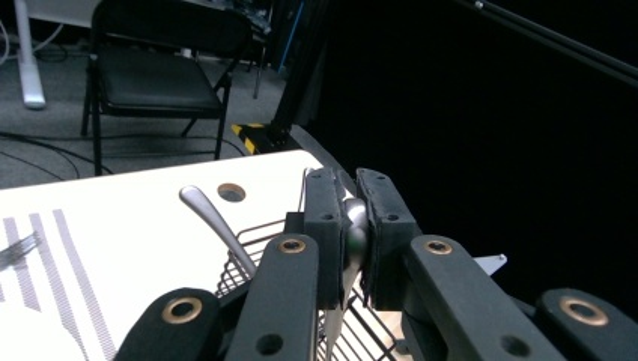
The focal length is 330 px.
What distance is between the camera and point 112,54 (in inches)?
46.32

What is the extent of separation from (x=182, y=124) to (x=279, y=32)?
1143 millimetres

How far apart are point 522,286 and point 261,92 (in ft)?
6.606

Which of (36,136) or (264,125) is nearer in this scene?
(36,136)

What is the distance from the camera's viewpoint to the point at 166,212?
477mm

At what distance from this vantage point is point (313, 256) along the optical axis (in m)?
0.068

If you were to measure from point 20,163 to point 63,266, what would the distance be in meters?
1.205

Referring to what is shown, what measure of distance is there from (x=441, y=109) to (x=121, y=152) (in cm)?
134.8

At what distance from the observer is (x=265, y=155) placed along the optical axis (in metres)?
0.687

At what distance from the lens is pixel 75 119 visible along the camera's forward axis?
58.73 inches

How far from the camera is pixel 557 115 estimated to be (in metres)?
0.930

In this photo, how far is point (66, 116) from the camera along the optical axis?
148.7cm

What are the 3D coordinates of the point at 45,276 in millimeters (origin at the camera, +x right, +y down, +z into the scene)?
(-298, 104, 353)

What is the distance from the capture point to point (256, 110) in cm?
217.8

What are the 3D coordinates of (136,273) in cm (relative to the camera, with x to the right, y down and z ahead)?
(-22.1, 11.1, 39.2)

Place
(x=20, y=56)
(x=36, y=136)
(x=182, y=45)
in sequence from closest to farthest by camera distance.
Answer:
(x=182, y=45) → (x=36, y=136) → (x=20, y=56)

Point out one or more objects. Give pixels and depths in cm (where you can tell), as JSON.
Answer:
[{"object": "curved handle", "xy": [212, 217], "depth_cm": 28.9}, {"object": "silver utensil", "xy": [354, 239], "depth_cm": 8.8}, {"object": "caddy", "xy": [252, 244]}]

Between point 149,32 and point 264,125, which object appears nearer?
point 149,32
